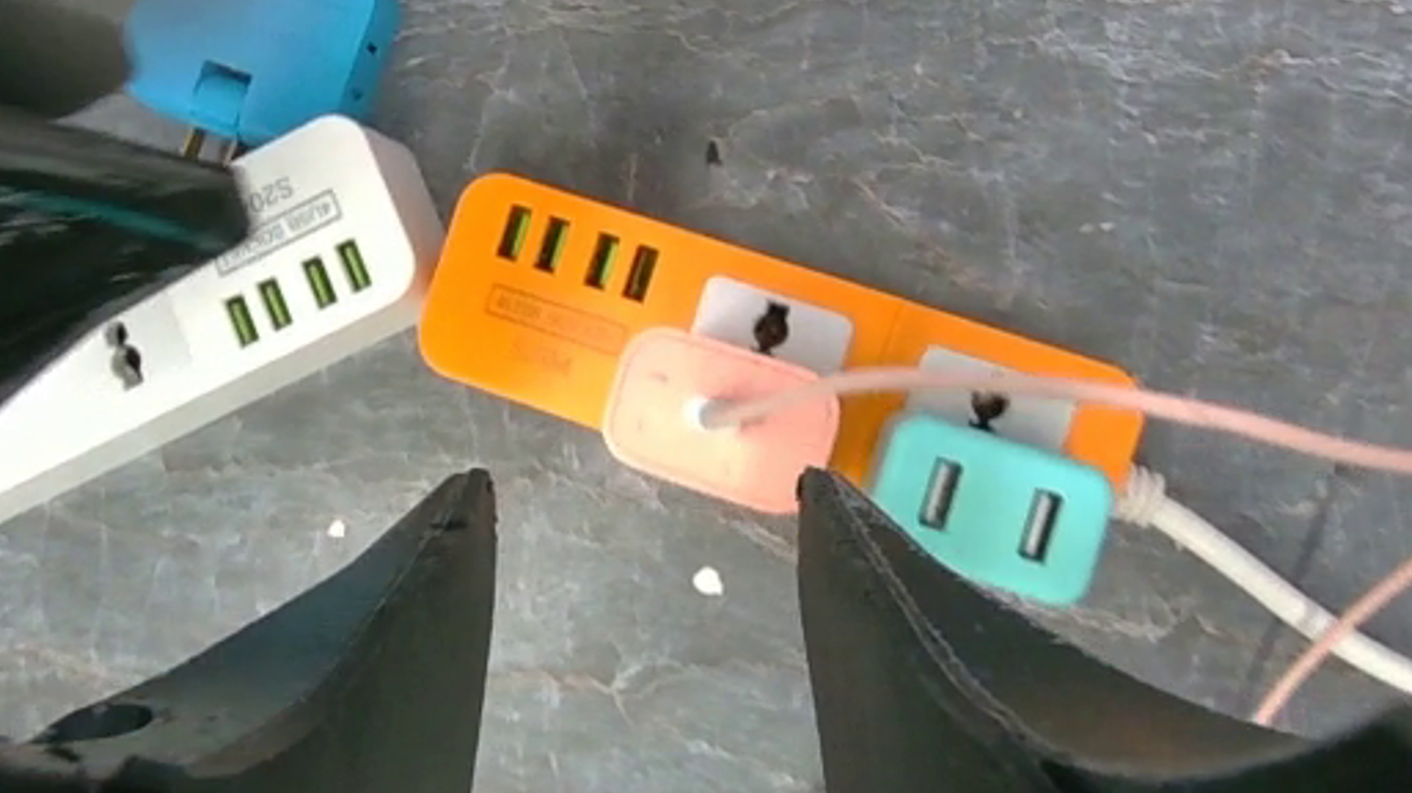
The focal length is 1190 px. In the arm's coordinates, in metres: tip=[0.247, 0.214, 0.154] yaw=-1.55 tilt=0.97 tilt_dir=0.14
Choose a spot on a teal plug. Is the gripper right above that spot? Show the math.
Teal plug: at (1000, 505)
Spot straight below the gripper: (719, 481)
Offset right in the image ~ 0.050 m
Offset up in the image ~ -0.004 m
Image right, in the arm's axes = (cos(yaw), sin(yaw)) = (cos(-1.55), sin(-1.55)) = (0.021, -1.000)
Image up, in the arm's axes = (-sin(yaw), cos(yaw)) = (1.000, 0.021)
Move = offset right * image right + offset up * image up = 0.050 * (0.021, -1.000) + (-0.004) * (1.000, 0.021) = (-0.003, -0.050) m
Goal = tip + move = (0.247, 0.214) + (-0.003, -0.050) = (0.244, 0.164) m
Distance to move = sqrt((-0.003)**2 + (-0.050)**2) = 0.050 m
Lined up (within 0.02 m)? 0.050 >= 0.02, so no
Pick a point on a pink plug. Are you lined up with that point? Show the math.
Pink plug: at (683, 370)
Spot straight below the gripper: (719, 481)
Offset right in the image ~ -0.007 m
Offset up in the image ~ 0.020 m
Image right, in the arm's axes = (cos(yaw), sin(yaw)) = (cos(-1.55), sin(-1.55)) = (0.021, -1.000)
Image up, in the arm's axes = (-sin(yaw), cos(yaw)) = (1.000, 0.021)
Move = offset right * image right + offset up * image up = -0.007 * (0.021, -1.000) + 0.020 * (1.000, 0.021) = (0.020, 0.007) m
Goal = tip + move = (0.247, 0.214) + (0.020, 0.007) = (0.267, 0.221) m
Distance to move = sqrt(0.020**2 + 0.007**2) = 0.021 m
Lined up (within 0.02 m)? 0.021 >= 0.02, so no
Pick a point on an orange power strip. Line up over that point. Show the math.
Orange power strip: at (571, 273)
Spot straight below the gripper: (719, 481)
Offset right in the image ~ -0.039 m
Offset up in the image ~ 0.046 m
Image right, in the arm's axes = (cos(yaw), sin(yaw)) = (cos(-1.55), sin(-1.55)) = (0.021, -1.000)
Image up, in the arm's axes = (-sin(yaw), cos(yaw)) = (1.000, 0.021)
Move = offset right * image right + offset up * image up = -0.039 * (0.021, -1.000) + 0.046 * (1.000, 0.021) = (0.045, 0.040) m
Goal = tip + move = (0.247, 0.214) + (0.045, 0.040) = (0.292, 0.254) m
Distance to move = sqrt(0.045**2 + 0.040**2) = 0.060 m
Lined up to begin with (within 0.02 m)? 0.060 >= 0.02, so no
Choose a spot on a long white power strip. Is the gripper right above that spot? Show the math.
Long white power strip: at (317, 287)
Spot straight below the gripper: (719, 481)
Offset right in the image ~ -0.101 m
Offset up in the image ~ 0.045 m
Image right, in the arm's axes = (cos(yaw), sin(yaw)) = (cos(-1.55), sin(-1.55)) = (0.021, -1.000)
Image up, in the arm's axes = (-sin(yaw), cos(yaw)) = (1.000, 0.021)
Move = offset right * image right + offset up * image up = -0.101 * (0.021, -1.000) + 0.045 * (1.000, 0.021) = (0.043, 0.102) m
Goal = tip + move = (0.247, 0.214) + (0.043, 0.102) = (0.290, 0.316) m
Distance to move = sqrt(0.043**2 + 0.102**2) = 0.111 m
Lined up (within 0.02 m)? 0.111 >= 0.02, so no
